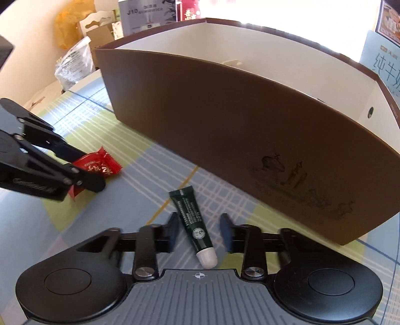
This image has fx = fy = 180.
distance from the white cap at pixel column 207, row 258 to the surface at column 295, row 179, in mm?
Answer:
About 93 millimetres apart.
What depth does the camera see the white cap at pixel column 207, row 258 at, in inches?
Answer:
I'd say 5 inches.
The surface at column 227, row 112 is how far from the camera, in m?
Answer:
I'd estimate 0.13 metres.
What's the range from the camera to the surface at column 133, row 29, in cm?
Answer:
Around 33 centimetres.
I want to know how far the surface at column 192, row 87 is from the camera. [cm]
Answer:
It's roughly 13 centimetres from the lens.
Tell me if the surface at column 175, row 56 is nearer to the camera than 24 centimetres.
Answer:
Yes.
